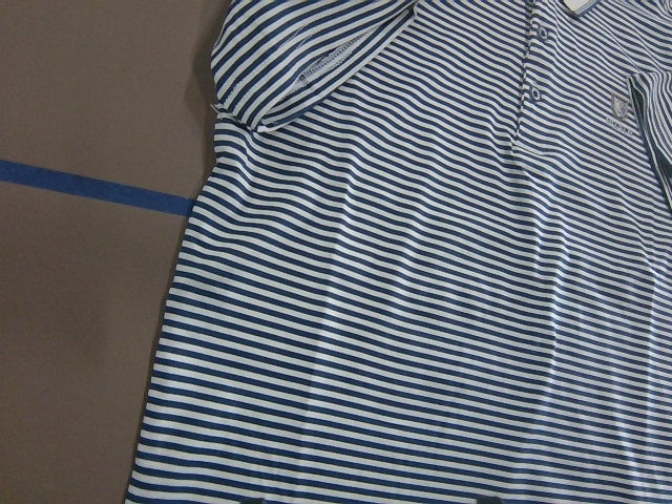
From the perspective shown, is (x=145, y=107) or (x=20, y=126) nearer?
(x=20, y=126)

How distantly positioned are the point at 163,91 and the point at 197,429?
0.177m

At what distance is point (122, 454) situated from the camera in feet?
0.749

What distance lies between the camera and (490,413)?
1.020ft

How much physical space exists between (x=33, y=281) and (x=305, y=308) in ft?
0.434

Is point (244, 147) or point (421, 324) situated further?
point (421, 324)

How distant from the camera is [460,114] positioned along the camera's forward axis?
33.5 cm

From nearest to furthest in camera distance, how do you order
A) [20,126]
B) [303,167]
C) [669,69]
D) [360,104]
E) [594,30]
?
1. [20,126]
2. [303,167]
3. [360,104]
4. [594,30]
5. [669,69]

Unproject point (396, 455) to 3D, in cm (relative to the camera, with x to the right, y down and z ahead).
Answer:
(3.4, 11.4, 27.9)

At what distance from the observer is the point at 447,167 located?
0.323m

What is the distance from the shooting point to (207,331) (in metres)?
0.250

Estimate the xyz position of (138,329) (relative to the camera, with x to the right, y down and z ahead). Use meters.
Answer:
(-0.097, 0.036, 0.239)

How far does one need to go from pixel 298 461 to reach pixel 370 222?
0.460ft

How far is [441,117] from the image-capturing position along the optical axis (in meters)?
0.328

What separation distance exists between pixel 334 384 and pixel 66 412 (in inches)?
5.17

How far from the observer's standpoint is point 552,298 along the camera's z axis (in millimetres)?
340

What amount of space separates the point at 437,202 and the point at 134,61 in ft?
0.636

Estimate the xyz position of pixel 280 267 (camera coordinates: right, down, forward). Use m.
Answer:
(-0.031, 0.007, 0.269)

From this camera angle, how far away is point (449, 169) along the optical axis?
0.324 m

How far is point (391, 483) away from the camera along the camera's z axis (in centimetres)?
27.5

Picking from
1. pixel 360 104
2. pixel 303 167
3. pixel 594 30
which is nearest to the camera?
pixel 303 167

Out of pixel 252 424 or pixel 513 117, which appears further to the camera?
pixel 513 117

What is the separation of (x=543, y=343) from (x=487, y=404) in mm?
61
